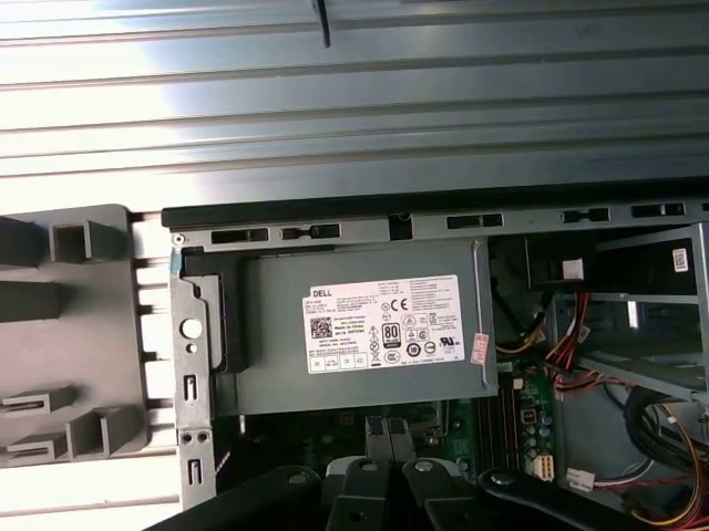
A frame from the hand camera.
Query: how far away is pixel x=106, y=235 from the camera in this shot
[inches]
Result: 14 in.
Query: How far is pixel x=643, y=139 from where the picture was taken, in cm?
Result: 38 cm.
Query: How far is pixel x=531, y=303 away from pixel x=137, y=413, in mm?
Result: 340 mm.
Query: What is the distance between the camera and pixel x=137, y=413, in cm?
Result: 36 cm.
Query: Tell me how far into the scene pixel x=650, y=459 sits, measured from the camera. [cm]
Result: 34 cm.
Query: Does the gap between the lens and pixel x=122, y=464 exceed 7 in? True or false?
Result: True.
